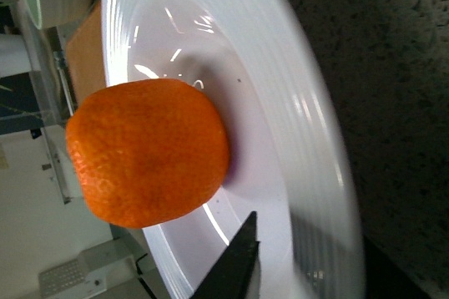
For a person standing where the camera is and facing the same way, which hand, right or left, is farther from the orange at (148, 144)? Right.
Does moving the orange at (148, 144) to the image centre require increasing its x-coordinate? Yes.
